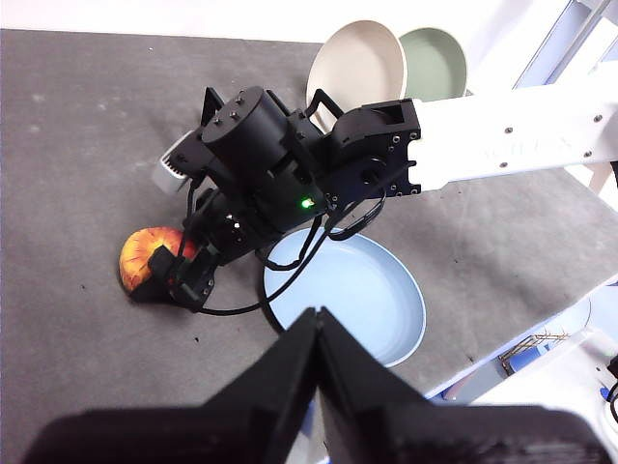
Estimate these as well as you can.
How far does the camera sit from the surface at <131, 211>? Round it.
52 centimetres
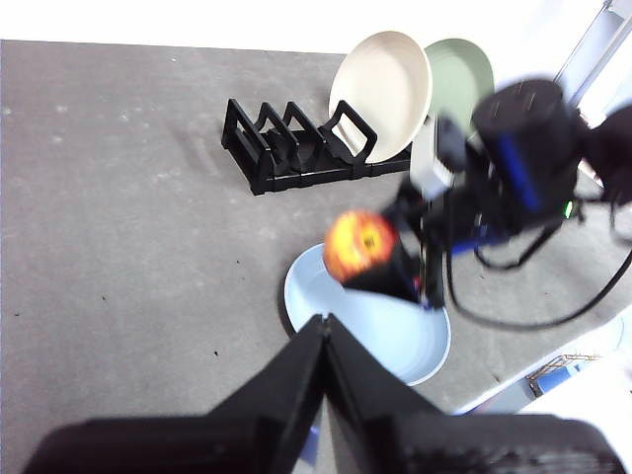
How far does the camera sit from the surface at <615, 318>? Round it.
65 centimetres
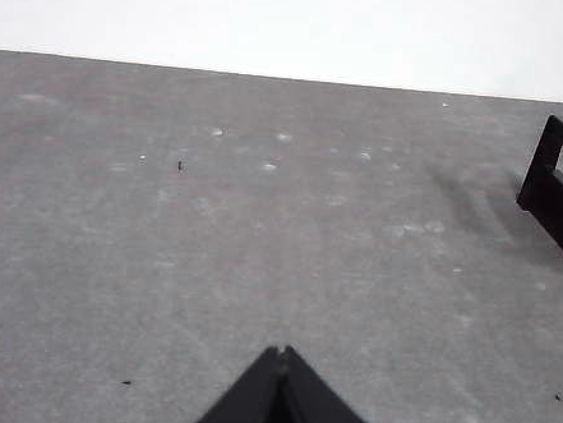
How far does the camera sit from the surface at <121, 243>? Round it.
37 centimetres
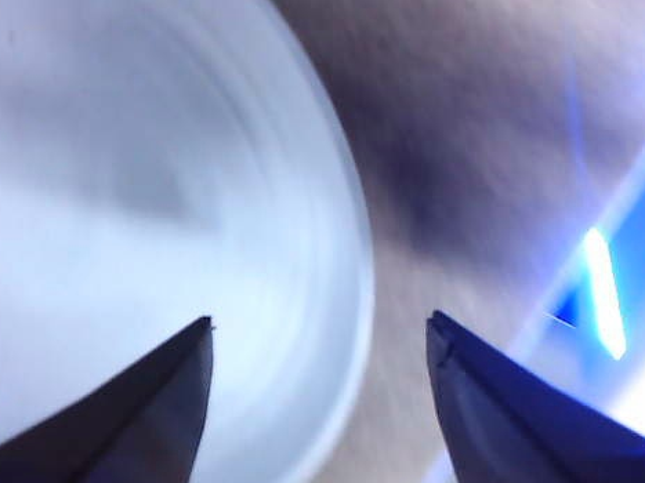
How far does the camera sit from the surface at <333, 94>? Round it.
15 centimetres
